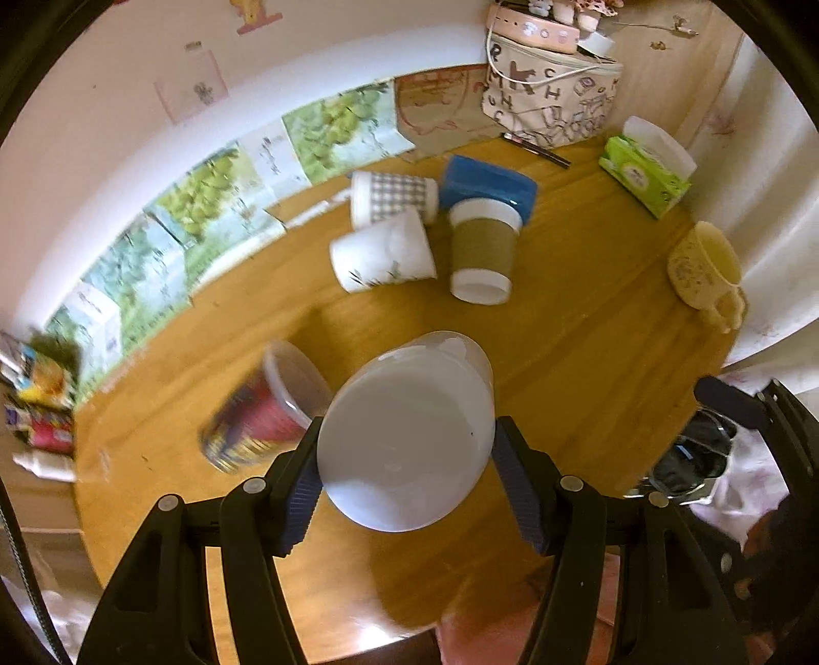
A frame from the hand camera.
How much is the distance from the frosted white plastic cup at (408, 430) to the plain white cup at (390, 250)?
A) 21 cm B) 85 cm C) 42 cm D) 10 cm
A
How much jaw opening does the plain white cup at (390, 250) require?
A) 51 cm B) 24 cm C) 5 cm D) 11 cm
C
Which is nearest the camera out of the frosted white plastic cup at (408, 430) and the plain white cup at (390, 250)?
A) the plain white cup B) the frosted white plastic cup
B
